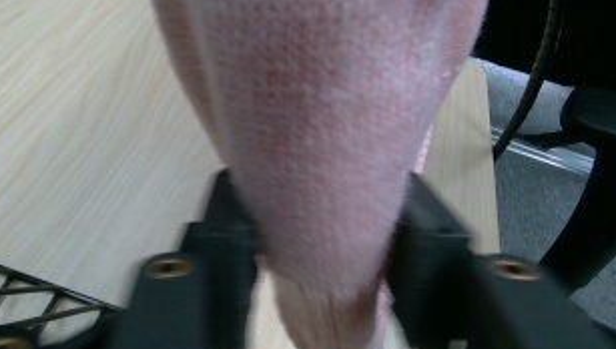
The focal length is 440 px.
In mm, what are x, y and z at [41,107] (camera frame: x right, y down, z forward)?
(-222, -56, 344)

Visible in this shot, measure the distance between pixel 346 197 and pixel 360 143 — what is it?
0.011 meters

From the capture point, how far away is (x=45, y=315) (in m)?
0.244

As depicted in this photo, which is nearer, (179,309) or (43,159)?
(179,309)

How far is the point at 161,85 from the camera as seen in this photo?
389 mm

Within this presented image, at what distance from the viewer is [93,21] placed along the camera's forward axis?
42.5 cm

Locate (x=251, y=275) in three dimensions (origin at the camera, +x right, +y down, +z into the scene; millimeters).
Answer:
(-11, 20, 85)

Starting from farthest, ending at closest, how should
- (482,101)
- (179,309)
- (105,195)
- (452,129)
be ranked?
(482,101)
(452,129)
(105,195)
(179,309)

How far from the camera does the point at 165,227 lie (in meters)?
0.303

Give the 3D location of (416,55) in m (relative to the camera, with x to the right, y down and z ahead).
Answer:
(0.017, -0.019, 0.070)

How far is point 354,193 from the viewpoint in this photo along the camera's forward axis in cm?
8.0

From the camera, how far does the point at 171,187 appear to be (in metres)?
0.325

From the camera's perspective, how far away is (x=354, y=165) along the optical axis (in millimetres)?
77

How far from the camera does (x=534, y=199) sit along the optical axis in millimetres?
1245

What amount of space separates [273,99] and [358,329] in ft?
0.210

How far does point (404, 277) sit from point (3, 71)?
1.348 ft

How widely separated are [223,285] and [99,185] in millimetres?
270

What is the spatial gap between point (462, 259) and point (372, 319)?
0.034 meters

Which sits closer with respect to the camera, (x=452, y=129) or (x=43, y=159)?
(x=43, y=159)

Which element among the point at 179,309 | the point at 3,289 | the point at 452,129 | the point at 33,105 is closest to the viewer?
the point at 179,309

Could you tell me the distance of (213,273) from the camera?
79 mm

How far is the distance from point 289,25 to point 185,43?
2.3cm
